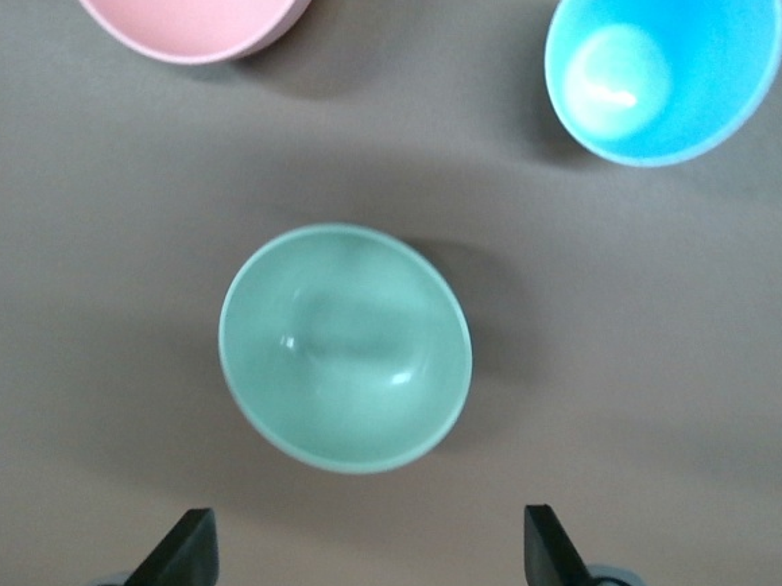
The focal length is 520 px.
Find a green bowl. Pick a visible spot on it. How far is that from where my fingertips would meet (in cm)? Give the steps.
Where the fingertips would meet: pixel (372, 512), depth ≈ 16.4 cm
Green bowl: pixel (344, 337), depth ≈ 31.8 cm
Ahead = object depth − fingertip depth = 31.8 − 16.4 = 15.4 cm
Right of the fingertips ≈ -2.7 cm
Down from the fingertips ≈ -5.1 cm
Straight-line distance = √(ahead² + right² + down²) = √(15.4² + (-2.7)² + (-5.1)²) = 16.4 cm
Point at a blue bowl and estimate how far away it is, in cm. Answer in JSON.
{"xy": [655, 77], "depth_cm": 24.3}
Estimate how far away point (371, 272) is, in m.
0.296
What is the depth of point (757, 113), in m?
0.248
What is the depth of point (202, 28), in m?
0.268
